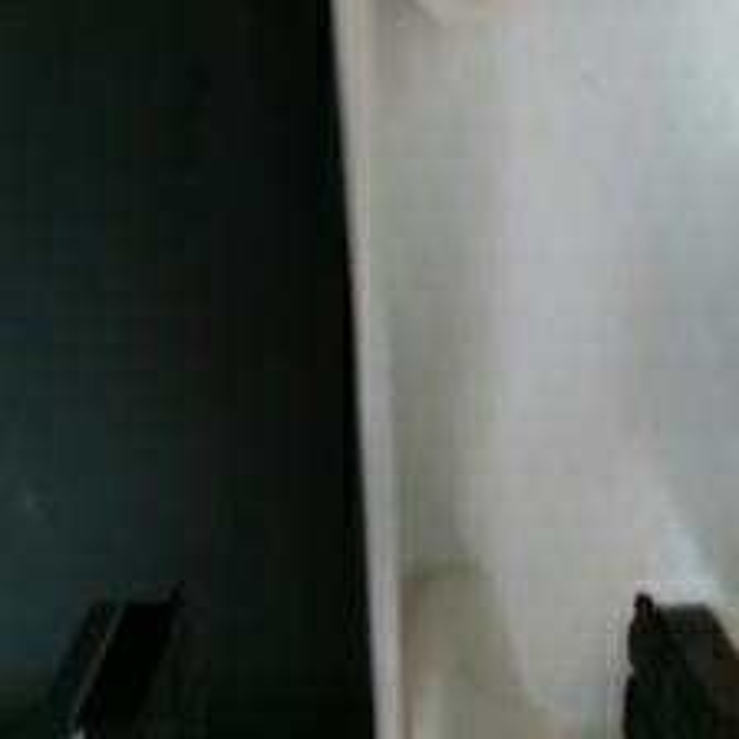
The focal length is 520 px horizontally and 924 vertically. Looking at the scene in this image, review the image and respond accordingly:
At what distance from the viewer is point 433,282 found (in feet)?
0.43

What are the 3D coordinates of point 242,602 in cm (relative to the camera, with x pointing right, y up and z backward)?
(-3.9, -4.0, -15.6)

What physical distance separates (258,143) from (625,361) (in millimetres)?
100

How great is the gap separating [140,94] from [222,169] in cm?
2.1

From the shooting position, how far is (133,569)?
0.15m

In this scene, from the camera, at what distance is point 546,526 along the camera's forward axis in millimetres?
149

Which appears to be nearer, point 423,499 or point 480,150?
point 480,150

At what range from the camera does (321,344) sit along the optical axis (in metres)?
0.14

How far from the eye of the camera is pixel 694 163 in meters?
0.13

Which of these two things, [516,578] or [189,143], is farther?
[516,578]

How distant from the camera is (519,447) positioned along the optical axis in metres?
0.14

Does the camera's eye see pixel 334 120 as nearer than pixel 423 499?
Yes

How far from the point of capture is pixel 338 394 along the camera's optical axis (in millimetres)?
140

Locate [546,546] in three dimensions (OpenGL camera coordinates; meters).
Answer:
(0.049, -0.030, -0.150)

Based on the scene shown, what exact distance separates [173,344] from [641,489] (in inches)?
5.15

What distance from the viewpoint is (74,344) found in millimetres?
140

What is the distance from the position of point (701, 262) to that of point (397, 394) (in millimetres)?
79

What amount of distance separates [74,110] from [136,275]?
26 mm

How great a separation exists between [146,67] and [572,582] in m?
0.14

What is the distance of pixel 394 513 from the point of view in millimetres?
147

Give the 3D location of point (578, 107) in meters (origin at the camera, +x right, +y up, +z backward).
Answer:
(0.048, 0.034, -0.124)
